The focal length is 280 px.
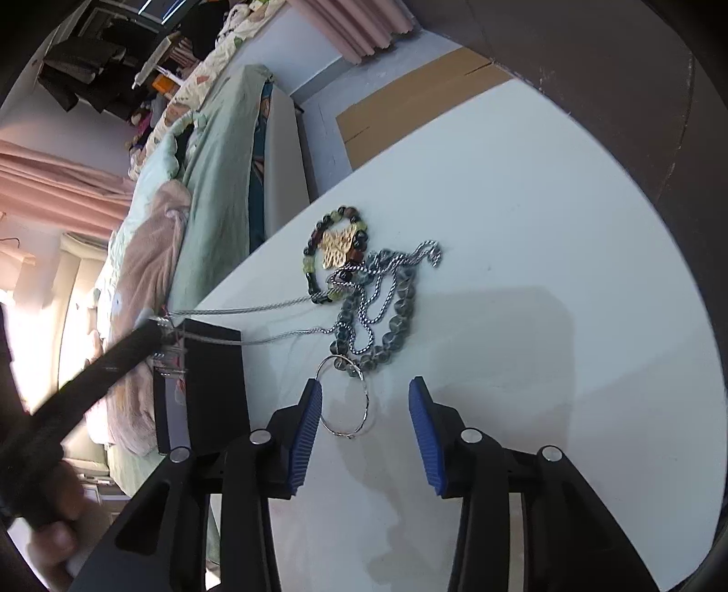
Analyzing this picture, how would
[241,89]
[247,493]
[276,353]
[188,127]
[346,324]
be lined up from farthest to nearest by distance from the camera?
[241,89], [188,127], [276,353], [346,324], [247,493]

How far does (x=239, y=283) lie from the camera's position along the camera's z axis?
0.890ft

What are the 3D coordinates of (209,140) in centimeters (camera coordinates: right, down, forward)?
(-46.2, -51.0, 62.6)

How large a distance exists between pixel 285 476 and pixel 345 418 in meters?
0.103

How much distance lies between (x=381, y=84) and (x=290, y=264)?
47.85 inches

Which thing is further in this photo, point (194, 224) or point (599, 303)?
point (194, 224)

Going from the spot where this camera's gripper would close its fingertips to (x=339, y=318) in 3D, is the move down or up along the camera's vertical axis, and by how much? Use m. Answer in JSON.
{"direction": "up", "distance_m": 0.033}

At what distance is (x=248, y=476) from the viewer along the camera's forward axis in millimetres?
61

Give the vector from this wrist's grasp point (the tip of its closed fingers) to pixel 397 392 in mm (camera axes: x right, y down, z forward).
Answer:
(17, 8, 22)

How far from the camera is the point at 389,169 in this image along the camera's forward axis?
18.7 cm

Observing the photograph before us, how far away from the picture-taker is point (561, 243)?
4.42 inches

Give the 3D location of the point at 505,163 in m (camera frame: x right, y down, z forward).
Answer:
(0.085, -0.089, 0.136)

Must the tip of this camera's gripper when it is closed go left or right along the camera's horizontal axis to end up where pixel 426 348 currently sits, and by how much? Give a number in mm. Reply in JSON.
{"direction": "right", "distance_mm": 32}

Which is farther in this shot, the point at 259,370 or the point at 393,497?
the point at 259,370

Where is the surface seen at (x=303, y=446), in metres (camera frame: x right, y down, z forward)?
(-0.020, 0.045, 0.084)

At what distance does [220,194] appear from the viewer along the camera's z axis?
1.600 ft

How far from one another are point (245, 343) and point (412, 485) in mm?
188

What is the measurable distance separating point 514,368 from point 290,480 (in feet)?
0.352

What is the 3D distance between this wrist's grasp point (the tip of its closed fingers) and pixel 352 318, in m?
0.059

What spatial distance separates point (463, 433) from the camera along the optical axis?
79 mm

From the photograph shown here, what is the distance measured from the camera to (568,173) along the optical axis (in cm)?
11.1

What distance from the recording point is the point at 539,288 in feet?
0.384

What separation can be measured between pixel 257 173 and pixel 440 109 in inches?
24.75

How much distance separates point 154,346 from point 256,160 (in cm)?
74.3

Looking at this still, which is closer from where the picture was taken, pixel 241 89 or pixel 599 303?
pixel 599 303

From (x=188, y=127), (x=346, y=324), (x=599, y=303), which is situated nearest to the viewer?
(x=599, y=303)

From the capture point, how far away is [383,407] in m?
0.154
